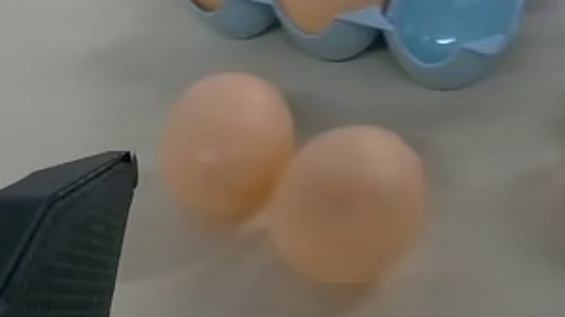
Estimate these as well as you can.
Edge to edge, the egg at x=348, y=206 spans 4.0 cm.
